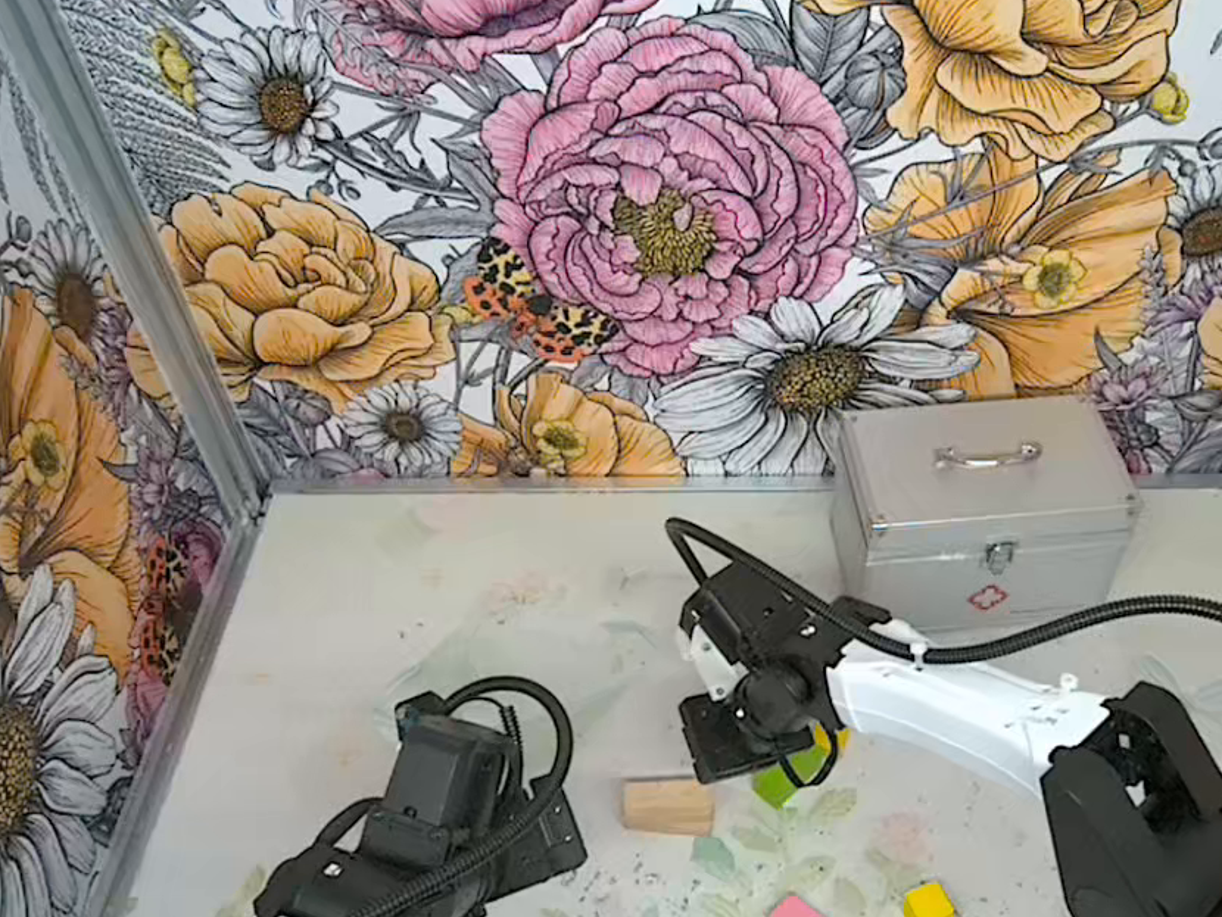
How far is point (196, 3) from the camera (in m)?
0.89
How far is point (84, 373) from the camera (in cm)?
97.4
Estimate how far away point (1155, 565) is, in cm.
113.1
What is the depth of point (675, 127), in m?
0.96
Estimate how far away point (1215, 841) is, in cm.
59.4
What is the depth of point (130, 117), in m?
0.95
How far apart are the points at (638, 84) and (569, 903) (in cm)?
68.7
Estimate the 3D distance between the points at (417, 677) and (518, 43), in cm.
57.2
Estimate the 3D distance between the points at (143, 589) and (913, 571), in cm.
73.2
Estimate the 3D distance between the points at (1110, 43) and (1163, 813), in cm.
64.9
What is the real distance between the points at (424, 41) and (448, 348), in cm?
30.9
